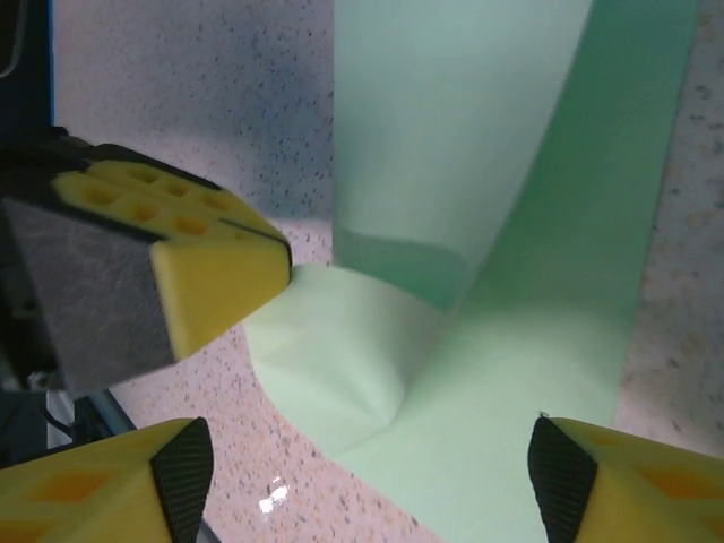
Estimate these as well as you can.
Operator: How far does the flat sheet at 532,339 lie from the point of view of this shot?
Robot: 4.8 inches
Operator: Work out how much farther the spot at 189,395 lies from the camera than the spot at 334,318 does.
Robot: 6.0 inches
Operator: What is the depth value of the spot at 231,474?
Robot: 9.9 inches
